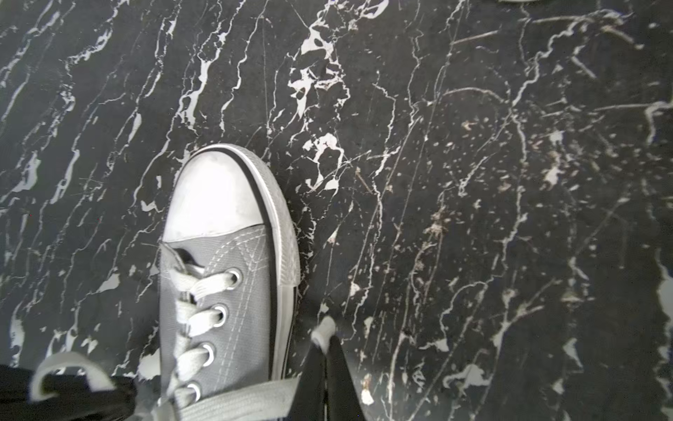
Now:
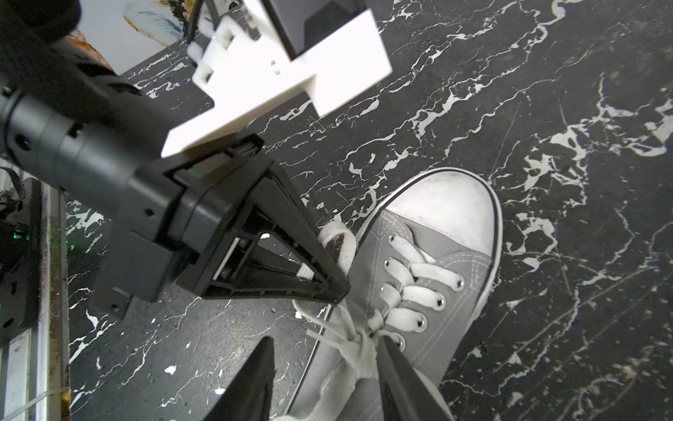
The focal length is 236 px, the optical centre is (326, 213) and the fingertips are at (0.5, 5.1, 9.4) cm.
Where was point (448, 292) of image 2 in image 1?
[225, 297]
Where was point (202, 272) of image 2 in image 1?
out of view
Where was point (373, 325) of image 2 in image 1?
[170, 391]
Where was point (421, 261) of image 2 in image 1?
[194, 282]
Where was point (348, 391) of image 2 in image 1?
out of view
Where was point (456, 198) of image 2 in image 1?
[202, 186]
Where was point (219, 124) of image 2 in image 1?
out of view
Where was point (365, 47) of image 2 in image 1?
out of view
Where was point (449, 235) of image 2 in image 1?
[205, 235]
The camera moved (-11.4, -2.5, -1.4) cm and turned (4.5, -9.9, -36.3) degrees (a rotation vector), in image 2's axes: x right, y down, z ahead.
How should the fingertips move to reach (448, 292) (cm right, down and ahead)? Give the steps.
Match in image 1: (225, 297)
Lens distortion: small
With the camera's turn undone = (225, 297) rotated by (-4.5, 9.9, 36.3) degrees = (233, 249)
Disparity in x = 233 − 448 = -215 px
Pixels from centre = 233 − 326 = -93 px
Depth = (focal length × move right − pixels from centre × move ahead) ÷ disparity = (236 × (-11.4) − (-93) × (-1.4)) ÷ (-215) = (-2690.4 − 130.2) ÷ (-215) = -2820.6 ÷ (-215) = 13.1 cm
Right of the camera ≈ 6.8 cm
Down from the camera ≈ 4.1 cm
From the fingertips = (right, down, depth) − fingertips = (6.8, 4.1, 13.1) − (0.5, 5.1, 9.4) = (6.3, -1.0, 3.7) cm
Is that point where the fingertips would close? no
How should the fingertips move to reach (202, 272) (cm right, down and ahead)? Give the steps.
Match in image 1: out of view, so can't triangulate
Depth ≈ 10.7 cm
Right of the camera ≈ -5.6 cm
Down from the camera ≈ 2.5 cm
From the fingertips = (right, down, depth) − fingertips = (-5.6, 2.5, 10.7) − (0.5, 5.1, 9.4) = (-6.1, -2.6, 1.3) cm
Is that point where the fingertips would close? no
